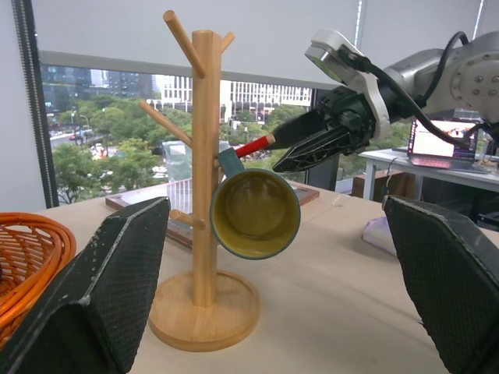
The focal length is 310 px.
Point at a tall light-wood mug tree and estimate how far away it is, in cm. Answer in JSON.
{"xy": [205, 195], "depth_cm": 29.5}
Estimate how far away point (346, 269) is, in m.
0.43
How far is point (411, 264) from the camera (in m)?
0.08
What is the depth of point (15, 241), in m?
0.36
